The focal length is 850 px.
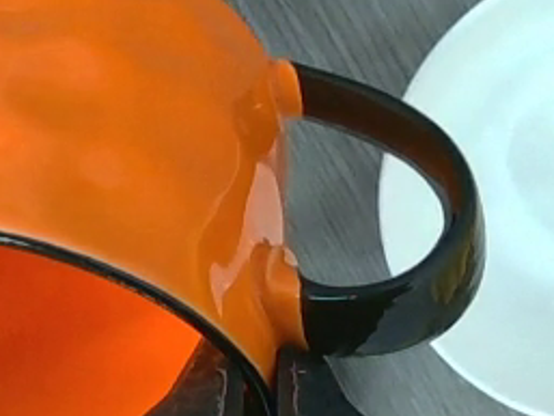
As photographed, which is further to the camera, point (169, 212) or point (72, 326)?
point (72, 326)

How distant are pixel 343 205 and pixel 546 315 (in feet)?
0.246

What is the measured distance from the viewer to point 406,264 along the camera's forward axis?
0.700 ft

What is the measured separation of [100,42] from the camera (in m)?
0.133

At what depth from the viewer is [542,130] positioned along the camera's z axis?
0.251 metres

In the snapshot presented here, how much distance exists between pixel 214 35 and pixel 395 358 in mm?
164

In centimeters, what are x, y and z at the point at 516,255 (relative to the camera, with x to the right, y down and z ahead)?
(7.2, 1.4, 25.3)

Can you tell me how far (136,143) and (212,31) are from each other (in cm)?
4.1

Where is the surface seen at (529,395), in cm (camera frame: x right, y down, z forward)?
(6.5, 4.8, 21.4)

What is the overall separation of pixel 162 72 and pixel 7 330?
0.071 metres

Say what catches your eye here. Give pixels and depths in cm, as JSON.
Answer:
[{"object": "mug", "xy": [42, 223], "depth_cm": 10.4}]

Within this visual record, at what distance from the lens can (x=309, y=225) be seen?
0.929 feet

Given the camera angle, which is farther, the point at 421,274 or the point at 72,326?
the point at 72,326

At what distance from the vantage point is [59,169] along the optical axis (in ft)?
0.364

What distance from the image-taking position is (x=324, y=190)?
0.280 meters

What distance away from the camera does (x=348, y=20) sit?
0.268 metres

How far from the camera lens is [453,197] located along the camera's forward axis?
0.435 ft

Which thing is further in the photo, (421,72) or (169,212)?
(421,72)
